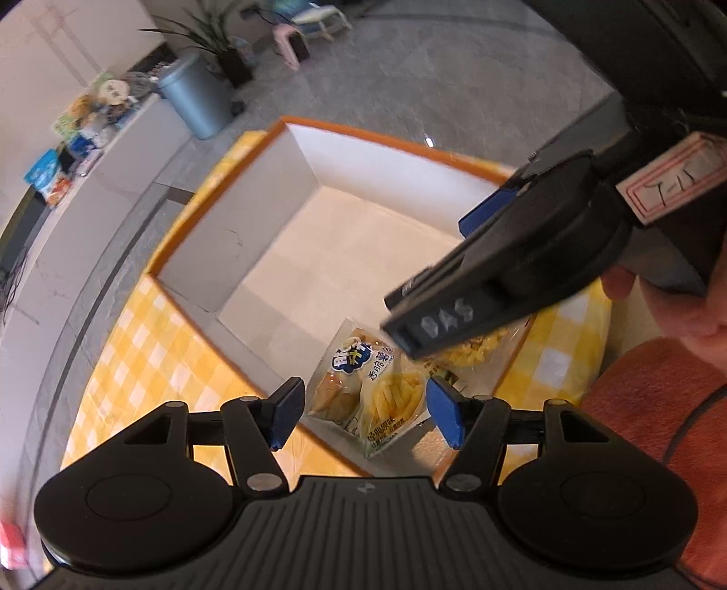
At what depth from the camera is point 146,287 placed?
1.289ft

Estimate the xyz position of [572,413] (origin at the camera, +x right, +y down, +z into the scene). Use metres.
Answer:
(0.059, 0.031, 0.081)

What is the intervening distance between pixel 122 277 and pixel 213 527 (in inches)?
54.24

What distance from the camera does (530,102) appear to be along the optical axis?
2.938ft

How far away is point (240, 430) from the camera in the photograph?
0.079 meters

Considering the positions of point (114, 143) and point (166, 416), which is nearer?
point (166, 416)

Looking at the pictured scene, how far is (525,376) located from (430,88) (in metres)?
1.157

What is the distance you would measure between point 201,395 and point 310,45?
1941mm

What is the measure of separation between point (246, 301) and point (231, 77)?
1704 mm

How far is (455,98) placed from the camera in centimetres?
98.0

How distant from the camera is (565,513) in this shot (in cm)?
4.5

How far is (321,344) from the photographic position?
294 millimetres

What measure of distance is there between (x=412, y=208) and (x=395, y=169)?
0.172 feet

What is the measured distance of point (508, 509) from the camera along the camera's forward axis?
49 mm

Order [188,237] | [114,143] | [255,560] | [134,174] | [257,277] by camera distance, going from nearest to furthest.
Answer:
[255,560]
[188,237]
[257,277]
[114,143]
[134,174]

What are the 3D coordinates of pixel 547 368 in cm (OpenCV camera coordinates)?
(14.3, 5.1, 23.7)

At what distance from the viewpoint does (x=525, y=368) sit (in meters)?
0.240

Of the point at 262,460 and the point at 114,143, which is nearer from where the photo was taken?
the point at 262,460

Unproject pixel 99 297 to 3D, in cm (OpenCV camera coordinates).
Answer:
(-108.0, -2.7, 107.3)

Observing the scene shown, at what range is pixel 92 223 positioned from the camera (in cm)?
108.4

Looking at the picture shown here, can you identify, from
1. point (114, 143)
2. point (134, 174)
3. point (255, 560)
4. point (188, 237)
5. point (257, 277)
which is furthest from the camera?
point (134, 174)

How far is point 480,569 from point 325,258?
1.007ft

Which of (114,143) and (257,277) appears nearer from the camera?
(257,277)
